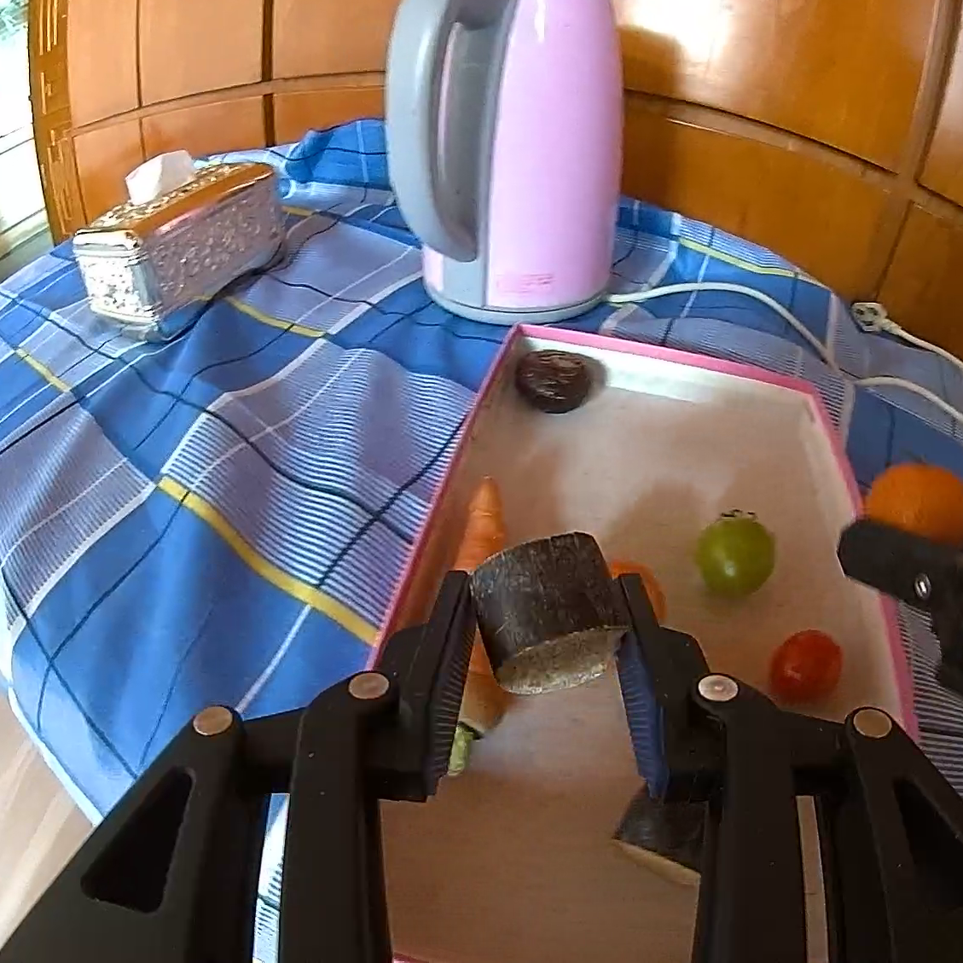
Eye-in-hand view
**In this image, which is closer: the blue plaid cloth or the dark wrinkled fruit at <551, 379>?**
blue plaid cloth

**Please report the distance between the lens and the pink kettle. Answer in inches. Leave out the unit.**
9.2

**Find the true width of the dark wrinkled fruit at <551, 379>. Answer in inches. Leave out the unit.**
1.6

